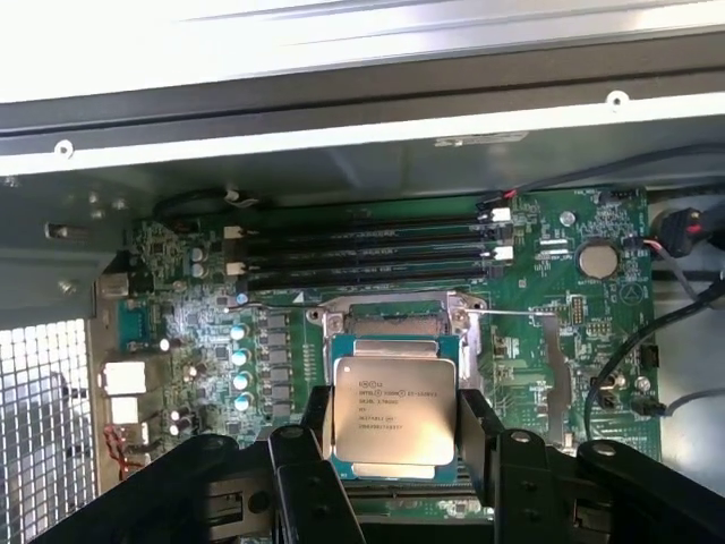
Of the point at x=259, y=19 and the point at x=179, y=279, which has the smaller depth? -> The point at x=259, y=19
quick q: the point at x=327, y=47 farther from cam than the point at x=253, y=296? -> No
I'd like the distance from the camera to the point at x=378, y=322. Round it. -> Approximately 26 centimeters
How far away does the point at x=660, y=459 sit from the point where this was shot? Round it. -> Approximately 25 centimeters
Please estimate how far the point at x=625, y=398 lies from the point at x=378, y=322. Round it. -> Approximately 15 centimeters
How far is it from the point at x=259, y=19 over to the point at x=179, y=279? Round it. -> Approximately 20 centimeters
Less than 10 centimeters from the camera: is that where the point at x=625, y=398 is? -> No
